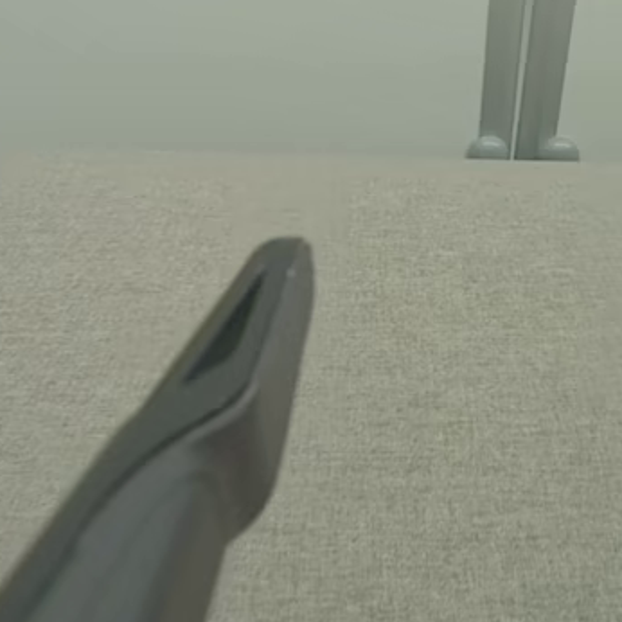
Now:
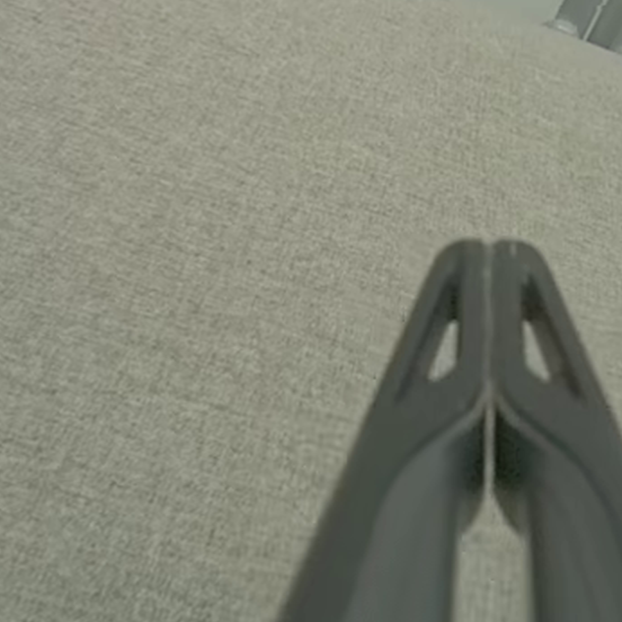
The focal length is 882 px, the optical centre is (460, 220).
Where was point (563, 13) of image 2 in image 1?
[484, 135]
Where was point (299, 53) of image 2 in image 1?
[204, 272]
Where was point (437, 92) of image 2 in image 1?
[339, 263]
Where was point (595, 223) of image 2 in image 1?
[508, 334]
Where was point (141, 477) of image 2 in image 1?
out of view
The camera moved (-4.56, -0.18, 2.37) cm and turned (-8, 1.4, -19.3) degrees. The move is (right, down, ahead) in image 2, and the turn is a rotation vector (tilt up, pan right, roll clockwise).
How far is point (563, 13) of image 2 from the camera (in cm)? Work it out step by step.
Match in image 1: (484, 135)
Lens distortion: small
With the camera's turn undone = (484, 135) rotated by (8, -1.4, 19.3) degrees = (511, 20)
Disparity in x = 511 - 563 = -52 px
Pixels from centre = 511 - 460 = 51 px
Depth = (focal length * move right - pixels from centre * move ahead) / disparity = (882 * (-4.56) - 51 * 2.37) / (-52) = (-4021.92 - 120.87) / (-52) = -4142.79 / (-52) = 79.7 cm
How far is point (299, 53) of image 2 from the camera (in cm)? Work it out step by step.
Match in image 1: (204, 272)
Lens distortion: small
With the camera's turn undone = (204, 272) rotated by (8, -1.4, 19.3) degrees = (196, 58)
Disparity in x = 196 - 299 = -103 px
Pixels from centre = 196 - 460 = -264 px
Depth = (focal length * move right - pixels from centre * move ahead) / disparity = (882 * (-4.56) - (-264) * 2.37) / (-103) = (-4021.92 - (-625.68)) / (-103) = -3396.24 / (-103) = 33.0 cm
